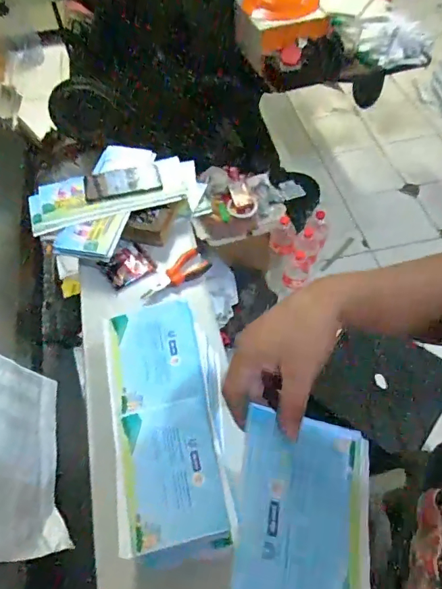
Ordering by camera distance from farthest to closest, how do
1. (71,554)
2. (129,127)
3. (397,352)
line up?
1. (129,127)
2. (71,554)
3. (397,352)

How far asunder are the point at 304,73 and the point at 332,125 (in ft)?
3.598

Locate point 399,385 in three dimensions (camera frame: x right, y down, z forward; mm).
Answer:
(169, 86, 413)

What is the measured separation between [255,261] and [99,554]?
107.5 cm

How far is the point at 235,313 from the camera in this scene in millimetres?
1469

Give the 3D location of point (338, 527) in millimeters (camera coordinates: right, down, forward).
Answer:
(94, 187, 350)

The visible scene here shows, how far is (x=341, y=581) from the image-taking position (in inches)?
13.08

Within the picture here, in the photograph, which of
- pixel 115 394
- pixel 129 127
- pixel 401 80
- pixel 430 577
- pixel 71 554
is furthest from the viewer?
pixel 401 80

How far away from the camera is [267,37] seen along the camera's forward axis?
4.213 ft

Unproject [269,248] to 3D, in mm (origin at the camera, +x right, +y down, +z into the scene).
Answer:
(169, -157, 1504)

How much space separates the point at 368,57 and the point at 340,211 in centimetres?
67.3

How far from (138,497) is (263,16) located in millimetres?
1305

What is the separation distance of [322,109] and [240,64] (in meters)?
1.119

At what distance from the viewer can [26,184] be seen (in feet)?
3.581

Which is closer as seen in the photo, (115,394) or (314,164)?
(115,394)

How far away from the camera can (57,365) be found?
0.949m

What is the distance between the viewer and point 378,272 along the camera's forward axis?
1.283 feet

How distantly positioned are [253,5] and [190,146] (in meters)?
0.567

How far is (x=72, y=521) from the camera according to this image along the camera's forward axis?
2.302 feet

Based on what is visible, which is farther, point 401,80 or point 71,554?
point 401,80

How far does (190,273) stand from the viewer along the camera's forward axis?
85.8 centimetres

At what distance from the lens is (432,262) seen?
399 millimetres

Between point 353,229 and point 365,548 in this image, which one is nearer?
point 365,548
